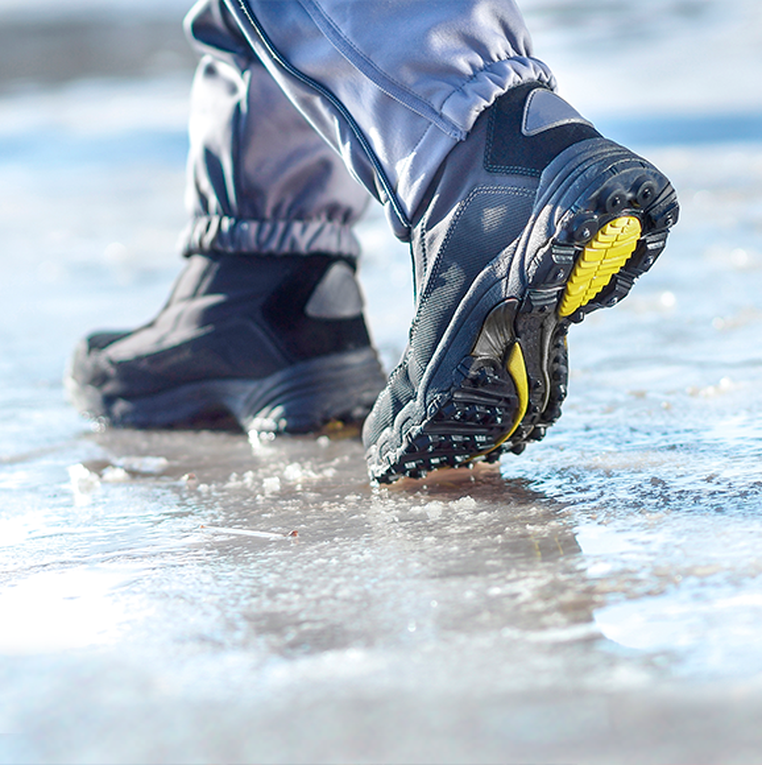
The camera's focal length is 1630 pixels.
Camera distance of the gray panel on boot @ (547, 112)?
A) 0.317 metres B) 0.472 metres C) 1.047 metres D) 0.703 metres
C
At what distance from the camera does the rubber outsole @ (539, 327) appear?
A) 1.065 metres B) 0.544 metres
A
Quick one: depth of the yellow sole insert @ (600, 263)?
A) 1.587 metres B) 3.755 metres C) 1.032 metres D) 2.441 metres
C
